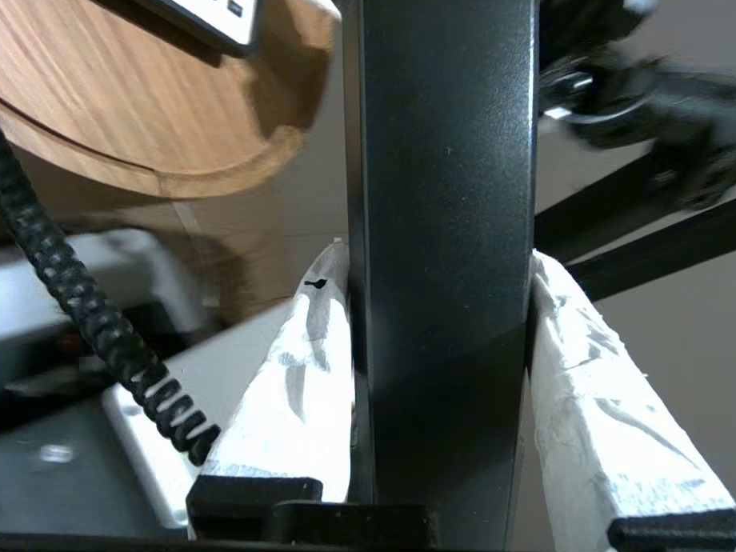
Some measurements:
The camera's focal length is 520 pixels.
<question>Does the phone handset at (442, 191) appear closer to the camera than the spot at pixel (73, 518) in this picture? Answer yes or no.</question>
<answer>yes</answer>
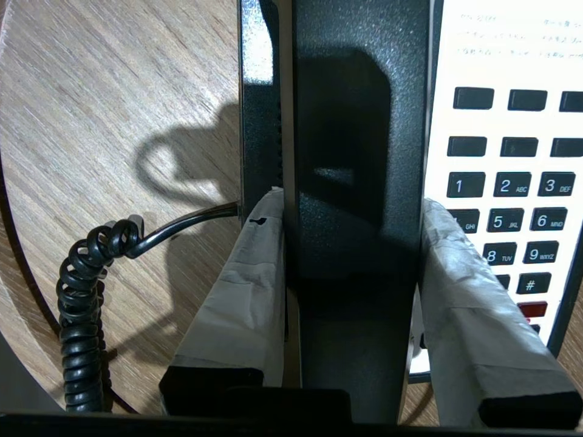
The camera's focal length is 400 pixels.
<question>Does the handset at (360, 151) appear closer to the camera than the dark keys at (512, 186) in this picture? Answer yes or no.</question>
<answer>yes</answer>
